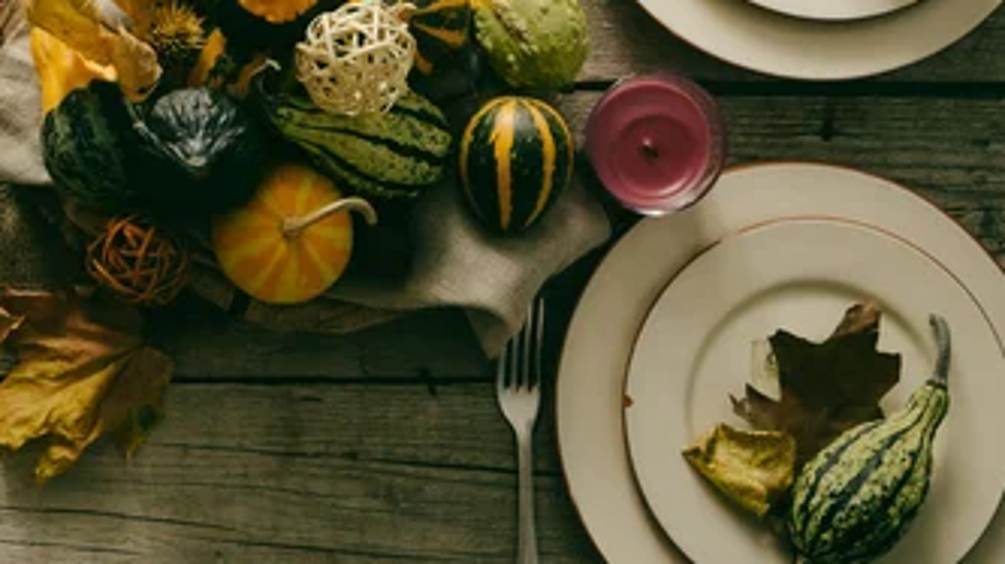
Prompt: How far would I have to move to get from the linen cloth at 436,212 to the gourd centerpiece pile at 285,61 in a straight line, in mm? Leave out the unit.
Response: 113

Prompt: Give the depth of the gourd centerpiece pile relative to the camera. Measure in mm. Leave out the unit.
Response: 843

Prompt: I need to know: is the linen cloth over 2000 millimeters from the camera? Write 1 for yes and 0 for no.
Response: 0

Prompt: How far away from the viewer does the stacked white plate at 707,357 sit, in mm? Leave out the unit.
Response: 928

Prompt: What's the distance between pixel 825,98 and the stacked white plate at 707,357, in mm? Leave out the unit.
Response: 163

